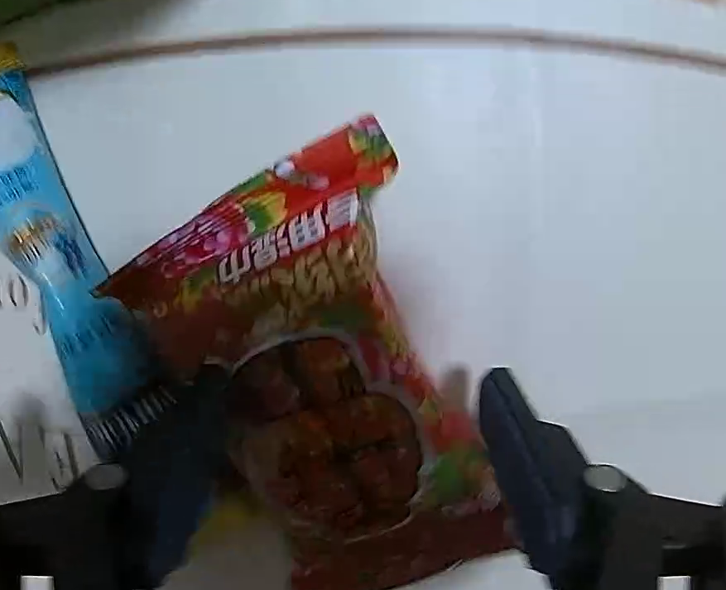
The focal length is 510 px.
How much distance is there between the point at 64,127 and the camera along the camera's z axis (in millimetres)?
141

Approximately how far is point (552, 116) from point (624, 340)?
0.072 metres

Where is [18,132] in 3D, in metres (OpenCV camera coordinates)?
(-0.109, -0.049, 0.128)

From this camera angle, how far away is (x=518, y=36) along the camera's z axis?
0.130 metres

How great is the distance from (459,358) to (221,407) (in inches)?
2.86

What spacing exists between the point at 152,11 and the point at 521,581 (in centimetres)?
23.4

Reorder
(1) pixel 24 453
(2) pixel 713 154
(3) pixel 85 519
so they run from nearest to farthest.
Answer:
(3) pixel 85 519 < (2) pixel 713 154 < (1) pixel 24 453

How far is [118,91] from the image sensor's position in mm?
138

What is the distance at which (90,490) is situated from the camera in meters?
0.072

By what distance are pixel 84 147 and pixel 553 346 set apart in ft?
0.524

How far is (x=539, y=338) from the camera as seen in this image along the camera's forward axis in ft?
0.479

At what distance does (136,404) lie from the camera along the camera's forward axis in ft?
0.425

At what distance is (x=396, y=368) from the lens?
111 mm

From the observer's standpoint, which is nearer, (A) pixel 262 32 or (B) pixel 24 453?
(A) pixel 262 32

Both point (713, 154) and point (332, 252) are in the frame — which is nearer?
point (332, 252)

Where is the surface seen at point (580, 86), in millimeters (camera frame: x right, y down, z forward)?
(65, -60, 132)

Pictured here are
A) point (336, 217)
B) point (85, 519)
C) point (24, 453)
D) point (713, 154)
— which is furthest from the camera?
point (24, 453)

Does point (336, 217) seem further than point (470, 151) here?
No

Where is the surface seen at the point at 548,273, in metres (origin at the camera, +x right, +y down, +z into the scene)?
(0.054, -0.006, 0.142)

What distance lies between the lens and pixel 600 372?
0.147 m

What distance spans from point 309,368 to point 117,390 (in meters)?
0.059

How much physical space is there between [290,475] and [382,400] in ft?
0.103

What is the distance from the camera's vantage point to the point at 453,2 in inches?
5.09
